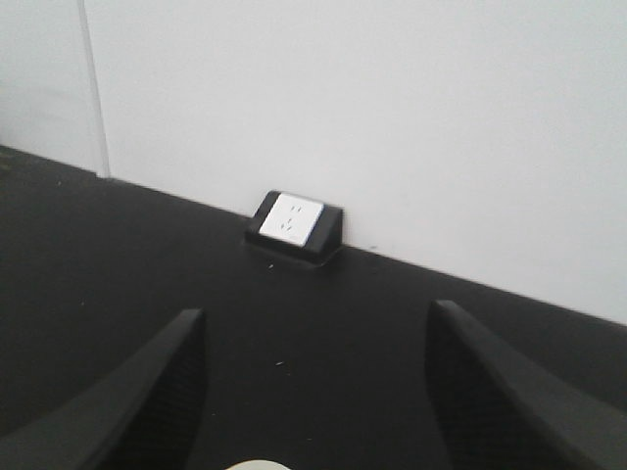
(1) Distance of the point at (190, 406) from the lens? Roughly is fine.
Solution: About 105mm.
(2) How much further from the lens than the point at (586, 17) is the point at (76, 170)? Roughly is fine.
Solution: About 551mm.
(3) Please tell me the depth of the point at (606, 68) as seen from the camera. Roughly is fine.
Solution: About 578mm.
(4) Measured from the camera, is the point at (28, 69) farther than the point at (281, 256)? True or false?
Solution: True.
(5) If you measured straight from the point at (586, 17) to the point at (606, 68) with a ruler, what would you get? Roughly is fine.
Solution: About 65mm.
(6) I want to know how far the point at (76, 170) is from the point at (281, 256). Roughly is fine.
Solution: About 604mm.
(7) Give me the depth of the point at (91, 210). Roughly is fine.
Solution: About 943mm.
